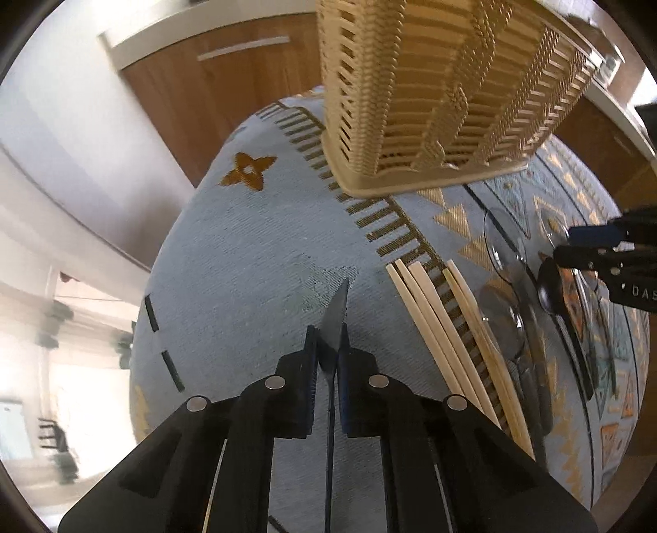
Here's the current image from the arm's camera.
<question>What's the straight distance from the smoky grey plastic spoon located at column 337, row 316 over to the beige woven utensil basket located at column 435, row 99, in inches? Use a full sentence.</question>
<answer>The segment joining the smoky grey plastic spoon located at column 337, row 316 and the beige woven utensil basket located at column 435, row 99 has a length of 4.6 inches.</answer>
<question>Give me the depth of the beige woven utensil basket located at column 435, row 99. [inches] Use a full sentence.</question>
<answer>The z-distance from the camera to the beige woven utensil basket located at column 435, row 99 is 3.5 inches.</answer>
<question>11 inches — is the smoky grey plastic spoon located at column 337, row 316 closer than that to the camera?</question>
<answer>Yes</answer>
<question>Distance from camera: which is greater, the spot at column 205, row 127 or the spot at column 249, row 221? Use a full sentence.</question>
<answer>Of the spot at column 205, row 127 and the spot at column 249, row 221, the one with the larger depth is the spot at column 205, row 127.</answer>
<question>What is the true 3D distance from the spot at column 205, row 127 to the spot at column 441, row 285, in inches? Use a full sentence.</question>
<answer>In the real scene, the spot at column 205, row 127 and the spot at column 441, row 285 are separated by 19.3 inches, point to point.</answer>
